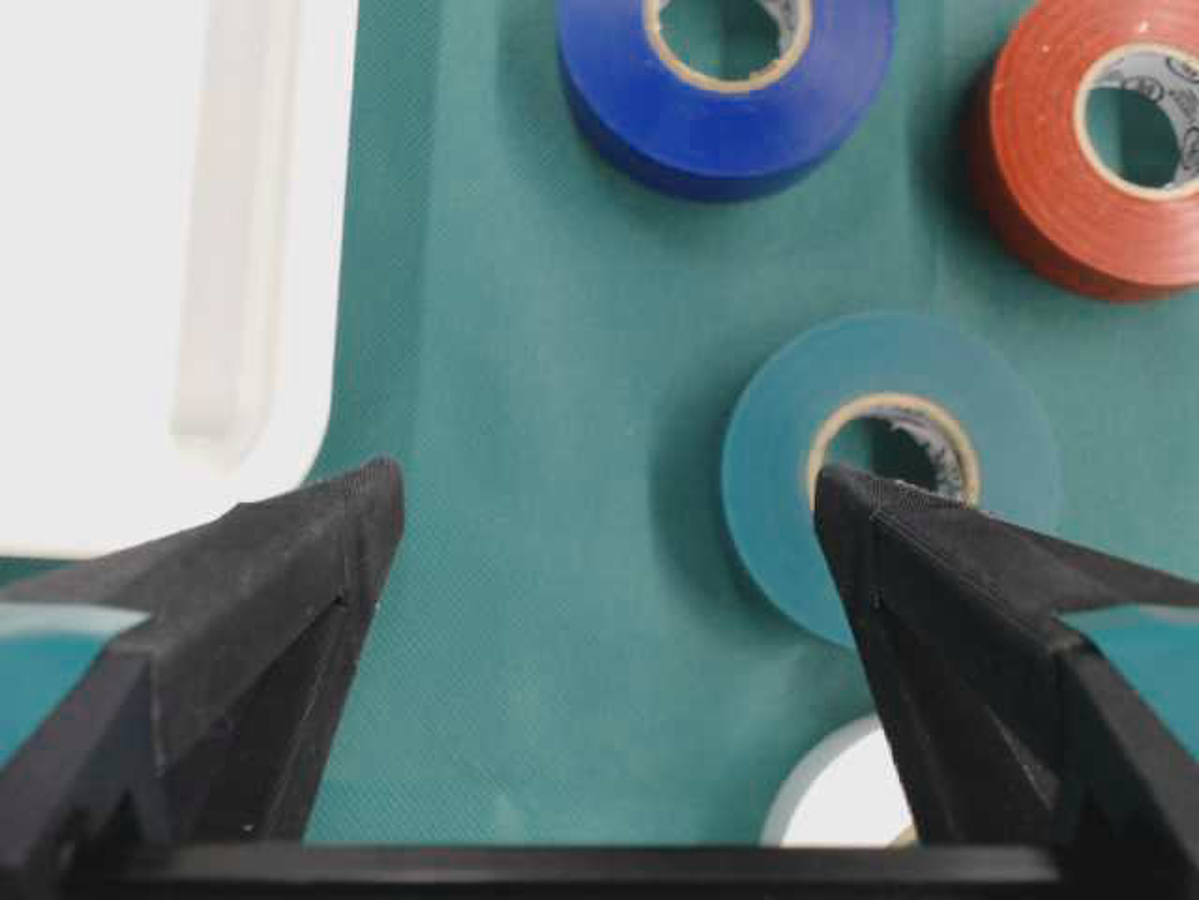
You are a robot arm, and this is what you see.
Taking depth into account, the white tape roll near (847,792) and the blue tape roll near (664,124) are 5.7in apart.
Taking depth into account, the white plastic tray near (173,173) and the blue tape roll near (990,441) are 7.4in apart.
